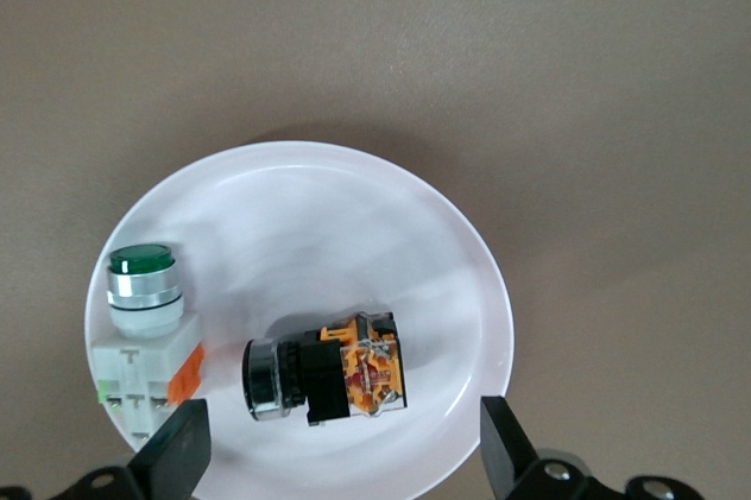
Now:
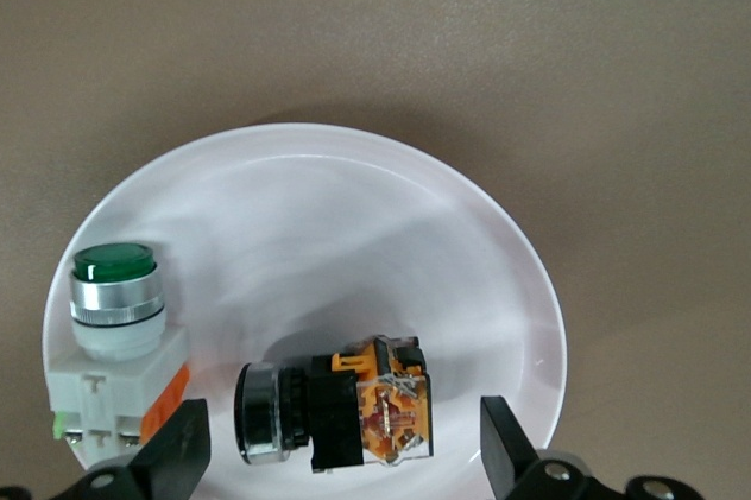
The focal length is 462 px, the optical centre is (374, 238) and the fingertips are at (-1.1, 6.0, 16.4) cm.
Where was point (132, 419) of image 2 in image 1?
[161, 384]
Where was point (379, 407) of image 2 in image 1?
[360, 368]
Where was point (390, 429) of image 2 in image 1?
[370, 386]
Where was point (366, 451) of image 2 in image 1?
[352, 405]
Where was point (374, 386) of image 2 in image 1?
[355, 350]
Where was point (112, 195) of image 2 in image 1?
[137, 205]
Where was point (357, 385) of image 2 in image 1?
[341, 349]
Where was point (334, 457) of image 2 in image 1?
[326, 412]
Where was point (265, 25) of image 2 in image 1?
[254, 64]
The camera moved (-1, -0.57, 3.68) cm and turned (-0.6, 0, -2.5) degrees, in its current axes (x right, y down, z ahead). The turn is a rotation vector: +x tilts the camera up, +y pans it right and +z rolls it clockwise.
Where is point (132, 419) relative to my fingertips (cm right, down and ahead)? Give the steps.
Same point in image 1: (161, 384)
Lens distortion: small
Corrected for the turn = (161, 384) rotated by (0.6, 0, 2.5) degrees = (156, 369)
Disparity in y = 369 - 419 = -50 px
Pixels from centre = 369 - 238 = 131 px
Depth = (focal length · move down - pixels from centre · move ahead) / disparity = (462 · (-0.57) - 131 · 3.68) / (-50) = (-263.34 - 482.08) / (-50) = -745.42 / (-50) = 14.9 cm
Right of the camera = (x - centre x) · depth / focal length = (132 - 374) · 14.9 / 462 = -7.8 cm
Down from the camera = (y - centre y) · depth / focal length = (419 - 238) · 14.9 / 462 = 5.8 cm
Offset = (right, down, depth) - fingertips = (-7.8, 5.8, 14.9) - (-1.1, 6.0, 16.4) = (-6.7, -0.2, -1.5) cm
Would closing now pinch that exact spot? no
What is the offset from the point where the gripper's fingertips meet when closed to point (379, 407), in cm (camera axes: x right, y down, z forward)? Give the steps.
Same point in image 1: (360, 368)
Lens distortion: small
Corrected for the turn = (360, 368) rotated by (0.6, 0, 2.5) degrees = (355, 362)
Disparity in y = 362 - 407 = -45 px
Pixels from centre = 362 - 238 = 124 px
Depth = (focal length · move down - pixels from centre · move ahead) / disparity = (462 · (-0.57) - 124 · 3.68) / (-45) = (-263.34 - 456.32) / (-45) = -719.66 / (-45) = 16.0 cm
Right of the camera = (x - centre x) · depth / focal length = (379 - 374) · 16.0 / 462 = 0.2 cm
Down from the camera = (y - centre y) · depth / focal length = (407 - 238) · 16.0 / 462 = 5.9 cm
Offset = (right, down, depth) - fingertips = (0.2, 5.9, 16.0) - (-1.1, 6.0, 16.4) = (1.3, -0.1, -0.4) cm
Would closing now pinch that exact spot? yes
